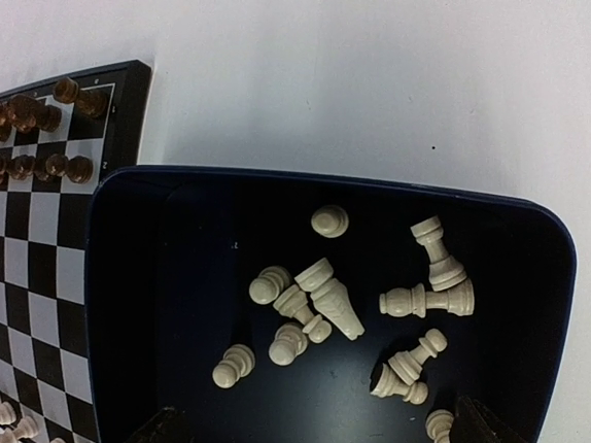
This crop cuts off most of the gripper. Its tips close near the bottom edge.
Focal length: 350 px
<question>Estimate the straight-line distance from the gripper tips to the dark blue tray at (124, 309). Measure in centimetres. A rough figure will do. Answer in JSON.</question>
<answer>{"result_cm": 11}</answer>
